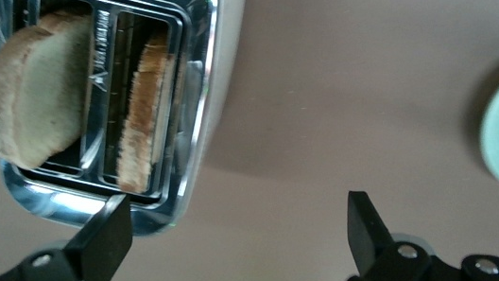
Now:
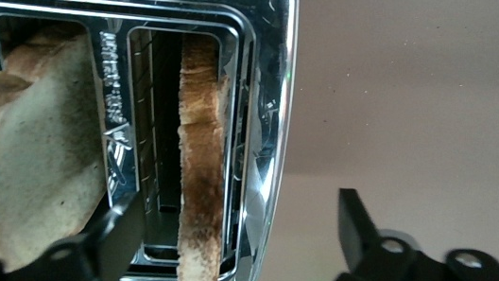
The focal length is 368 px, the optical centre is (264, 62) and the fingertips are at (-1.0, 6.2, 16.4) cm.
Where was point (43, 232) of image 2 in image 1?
[38, 135]
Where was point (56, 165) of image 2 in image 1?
[55, 94]
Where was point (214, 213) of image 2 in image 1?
[147, 124]
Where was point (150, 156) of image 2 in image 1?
[118, 108]
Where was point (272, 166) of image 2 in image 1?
[195, 114]
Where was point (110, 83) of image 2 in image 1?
[100, 43]
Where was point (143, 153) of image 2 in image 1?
[113, 104]
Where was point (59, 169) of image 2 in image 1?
[56, 98]
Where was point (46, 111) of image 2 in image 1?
[57, 55]
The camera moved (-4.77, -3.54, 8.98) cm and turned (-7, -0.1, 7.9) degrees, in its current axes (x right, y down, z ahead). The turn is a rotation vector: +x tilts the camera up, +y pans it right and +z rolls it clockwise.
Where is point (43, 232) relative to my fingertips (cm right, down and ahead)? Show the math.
In image 1: (38, 135)
Lens distortion: small
Corrected for the turn = (38, 135) rotated by (7, 0.1, -7.9) degrees = (53, 119)
Parallax in y = 119 - 232 = -113 px
Pixels from centre = 119 - 62 = 57 px
Depth = (focal length × move down - pixels from centre × move ahead) / parallax = (368 × (-3.54) - 57 × 8.98) / (-113) = (-1302.72 - 511.86) / (-113) = -1814.58 / (-113) = 16.1 cm
Right of the camera ≈ -9.9 cm
Down from the camera ≈ 7.5 cm
From the fingertips = (right, down, depth) - fingertips = (-9.9, 7.5, 16.1) - (-1.0, 6.2, 16.4) = (-8.9, 1.3, -0.3) cm
Would closing now pinch that exact spot? no
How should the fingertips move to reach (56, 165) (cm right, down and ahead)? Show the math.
In image 1: (55, 94)
Lens distortion: small
Corrected for the turn = (55, 94) rotated by (7, 0.1, -7.9) degrees = (61, 77)
Parallax in y = 77 - 165 = -88 px
Pixels from centre = 77 - 62 = 15 px
Depth = (focal length × move down - pixels from centre × move ahead) / parallax = (368 × (-3.54) - 15 × 8.98) / (-88) = (-1302.72 - 134.7) / (-88) = -1437.42 / (-88) = 16.3 cm
Right of the camera = (x - centre x) × depth / focal length = (56 - 264) × 16.3 / 368 = -9.2 cm
Down from the camera = (y - centre y) × depth / focal length = (165 - 62) × 16.3 / 368 = 4.6 cm
From the fingertips = (right, down, depth) - fingertips = (-9.2, 4.6, 16.3) - (-1.0, 6.2, 16.4) = (-8.2, -1.6, -0.1) cm
Would closing now pinch that exact spot? no
